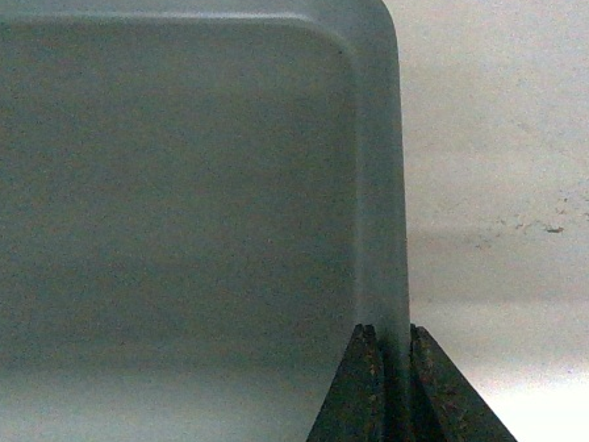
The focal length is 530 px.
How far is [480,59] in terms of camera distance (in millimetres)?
166

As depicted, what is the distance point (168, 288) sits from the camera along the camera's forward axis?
11.5 cm

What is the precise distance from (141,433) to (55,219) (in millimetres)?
55

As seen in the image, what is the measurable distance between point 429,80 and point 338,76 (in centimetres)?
3.2

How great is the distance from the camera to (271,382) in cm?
10.4

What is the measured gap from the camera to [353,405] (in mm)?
75

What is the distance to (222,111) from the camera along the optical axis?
14.1cm

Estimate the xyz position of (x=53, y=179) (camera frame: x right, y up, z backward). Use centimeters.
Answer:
(-5.8, 1.0, -13.3)

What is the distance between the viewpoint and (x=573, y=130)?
0.149 m

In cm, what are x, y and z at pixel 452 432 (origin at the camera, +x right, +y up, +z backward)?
(2.1, -2.9, -6.9)

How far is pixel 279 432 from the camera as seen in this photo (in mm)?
98

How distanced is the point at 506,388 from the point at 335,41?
4.12 inches

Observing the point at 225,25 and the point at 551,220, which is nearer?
the point at 551,220

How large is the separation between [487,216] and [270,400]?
73mm

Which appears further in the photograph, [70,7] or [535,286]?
[70,7]

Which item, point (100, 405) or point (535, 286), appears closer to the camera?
point (100, 405)

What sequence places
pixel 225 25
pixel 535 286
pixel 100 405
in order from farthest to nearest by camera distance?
pixel 225 25
pixel 535 286
pixel 100 405

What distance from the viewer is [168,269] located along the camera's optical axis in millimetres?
117

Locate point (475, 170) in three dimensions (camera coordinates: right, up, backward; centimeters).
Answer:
(5.0, 1.4, -14.2)

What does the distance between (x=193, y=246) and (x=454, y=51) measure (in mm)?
107

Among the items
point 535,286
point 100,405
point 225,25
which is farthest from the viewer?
point 225,25

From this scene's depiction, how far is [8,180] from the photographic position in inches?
5.27
